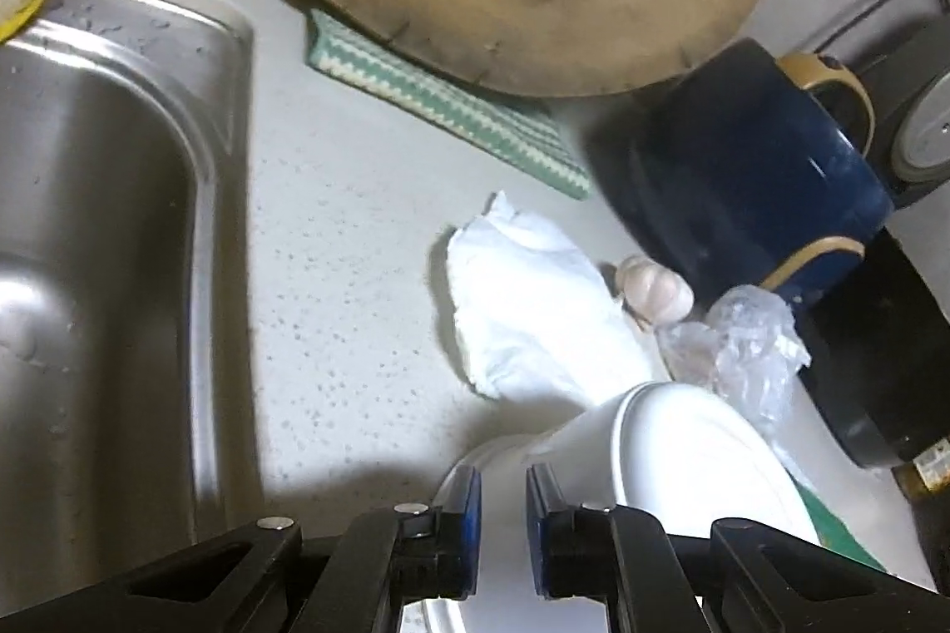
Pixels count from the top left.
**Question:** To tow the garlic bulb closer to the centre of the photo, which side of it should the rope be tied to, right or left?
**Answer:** Left

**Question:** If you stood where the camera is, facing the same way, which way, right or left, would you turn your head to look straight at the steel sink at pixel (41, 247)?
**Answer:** Left

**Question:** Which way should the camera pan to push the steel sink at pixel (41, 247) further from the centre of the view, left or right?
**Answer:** Right

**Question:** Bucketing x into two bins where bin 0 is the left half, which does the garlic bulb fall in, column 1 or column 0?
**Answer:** Column 1

